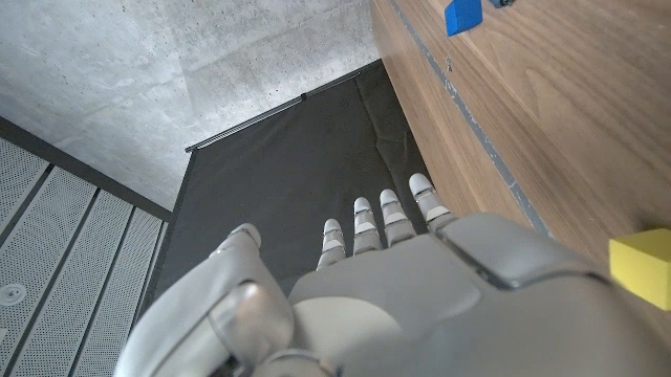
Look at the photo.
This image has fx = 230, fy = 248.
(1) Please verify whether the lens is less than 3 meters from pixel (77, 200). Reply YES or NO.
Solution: YES
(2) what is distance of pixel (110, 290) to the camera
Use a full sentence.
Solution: The camera is separated from pixel (110, 290) by 1.134 meters.
